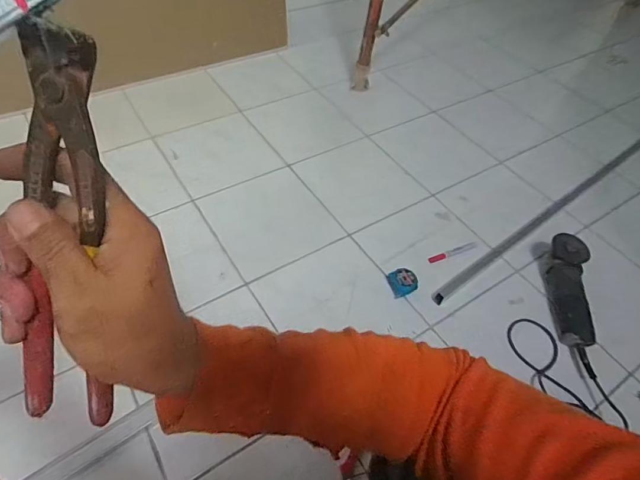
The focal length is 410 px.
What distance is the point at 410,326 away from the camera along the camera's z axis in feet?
2.909

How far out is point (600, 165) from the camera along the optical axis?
4.332 feet

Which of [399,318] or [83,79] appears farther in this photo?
[399,318]

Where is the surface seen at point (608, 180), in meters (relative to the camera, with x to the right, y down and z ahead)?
(0.881, -0.183, 1.311)

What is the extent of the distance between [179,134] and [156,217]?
1.172ft

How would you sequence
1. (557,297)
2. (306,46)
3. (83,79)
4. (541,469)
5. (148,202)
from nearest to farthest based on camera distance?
(83,79), (541,469), (557,297), (148,202), (306,46)

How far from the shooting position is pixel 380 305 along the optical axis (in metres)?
0.917

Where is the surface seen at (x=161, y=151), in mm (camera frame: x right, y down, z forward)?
(-466, -260, 1161)

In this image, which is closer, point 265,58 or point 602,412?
point 602,412

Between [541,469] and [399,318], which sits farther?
[399,318]

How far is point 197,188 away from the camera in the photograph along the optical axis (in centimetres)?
106.6

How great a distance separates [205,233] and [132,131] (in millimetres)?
467

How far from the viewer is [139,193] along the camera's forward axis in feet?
3.433

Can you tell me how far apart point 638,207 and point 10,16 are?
4.588ft

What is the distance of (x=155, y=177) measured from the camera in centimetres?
108.6

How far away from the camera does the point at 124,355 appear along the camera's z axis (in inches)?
7.88

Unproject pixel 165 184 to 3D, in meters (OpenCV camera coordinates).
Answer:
(-0.417, -0.149, 1.070)

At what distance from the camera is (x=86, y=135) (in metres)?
0.189

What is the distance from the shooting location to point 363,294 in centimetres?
92.7

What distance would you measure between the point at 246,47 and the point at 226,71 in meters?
0.180

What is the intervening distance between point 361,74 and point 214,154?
0.638 metres

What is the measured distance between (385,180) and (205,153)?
52.1cm

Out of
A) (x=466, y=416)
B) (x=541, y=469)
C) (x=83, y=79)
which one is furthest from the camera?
(x=466, y=416)
